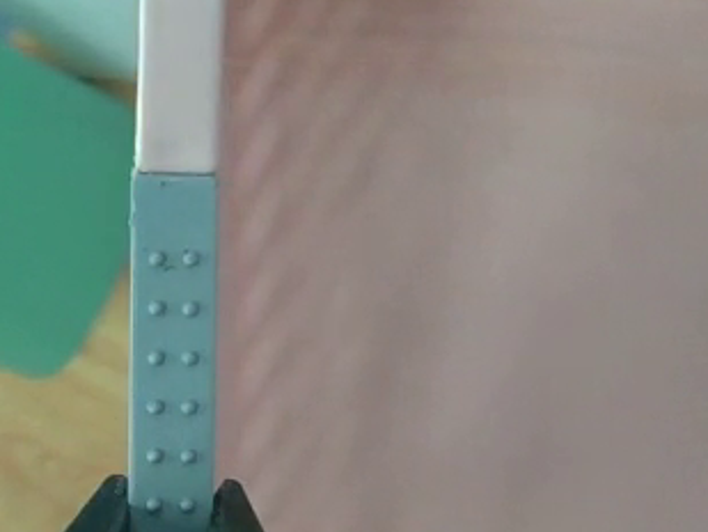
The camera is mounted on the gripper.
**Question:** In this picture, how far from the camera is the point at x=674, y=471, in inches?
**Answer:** I'd estimate 8.9 inches.

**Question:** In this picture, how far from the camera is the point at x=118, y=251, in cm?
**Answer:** Roughly 64.5 centimetres.

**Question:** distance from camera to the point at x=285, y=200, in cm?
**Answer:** It's about 20.6 centimetres away.

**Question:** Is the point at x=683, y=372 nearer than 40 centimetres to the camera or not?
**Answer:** yes

